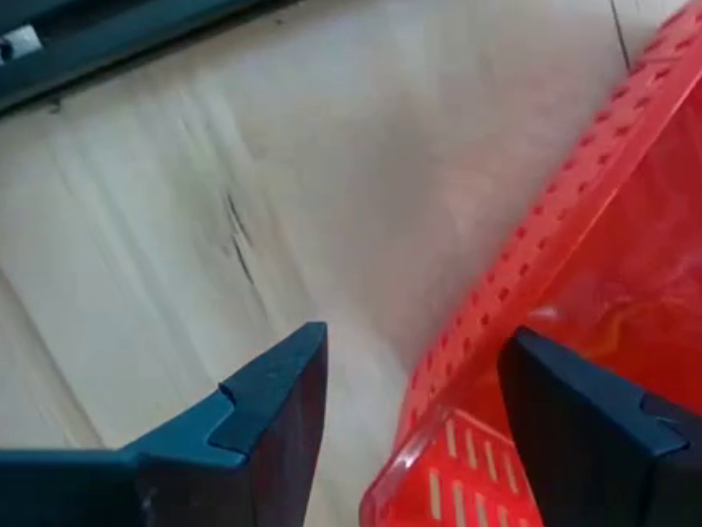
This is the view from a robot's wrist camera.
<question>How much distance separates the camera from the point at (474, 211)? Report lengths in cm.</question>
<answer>15.0 centimetres</answer>
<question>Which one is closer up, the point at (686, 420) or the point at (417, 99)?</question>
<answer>the point at (686, 420)</answer>
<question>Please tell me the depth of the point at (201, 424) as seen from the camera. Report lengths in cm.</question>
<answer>6.5 centimetres</answer>
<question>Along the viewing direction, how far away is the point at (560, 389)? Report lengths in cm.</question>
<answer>7.8 centimetres</answer>
